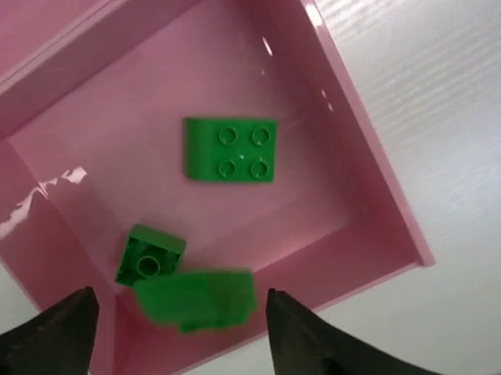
How far the fingers are from the lego @ <228, 150>? Roughly is fine. Answer: 4 inches
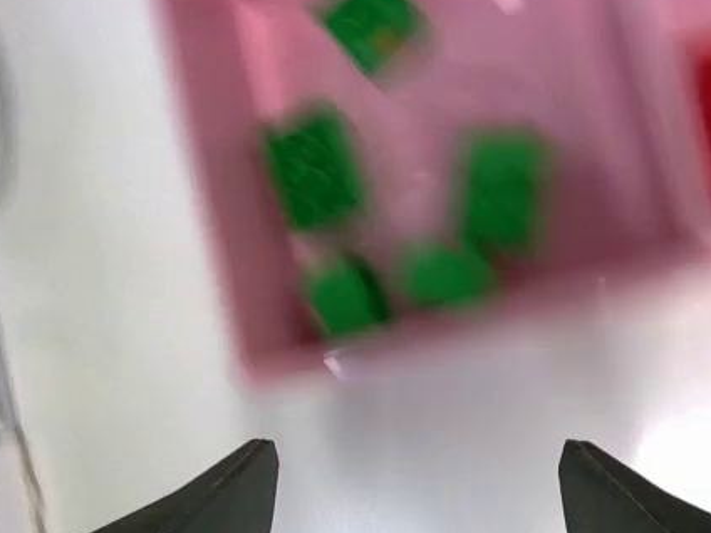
How far the fingers are from the green brick @ <344, 292>? Roughly is fine. Answer: 5 inches
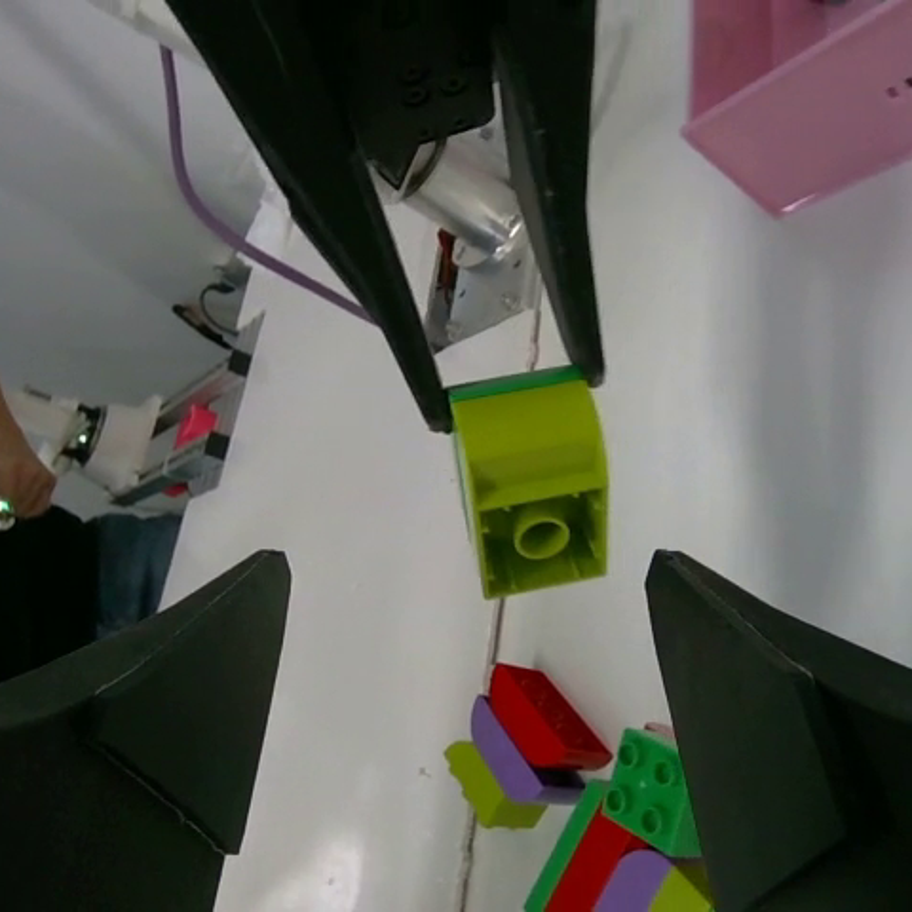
How far the fingers are from the small lego @ <534, 713>? Roughly is fine. Answer: 8 inches
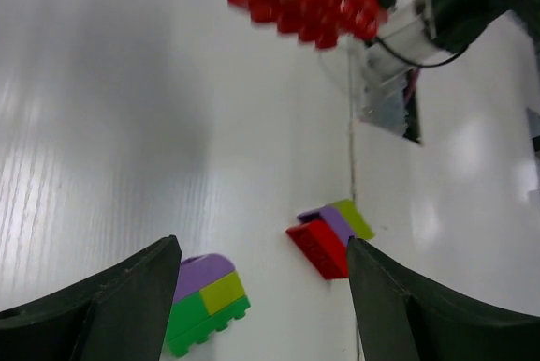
How far the fingers are from the green brick @ <179, 344>? Roughly is fine. Answer: 5 inches
